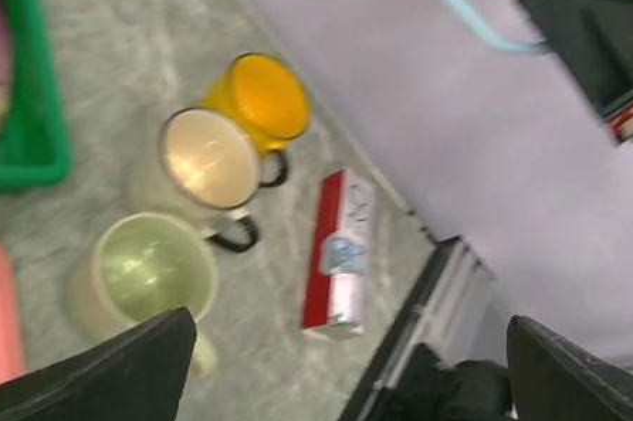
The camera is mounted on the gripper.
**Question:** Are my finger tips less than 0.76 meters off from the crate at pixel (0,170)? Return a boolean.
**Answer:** true

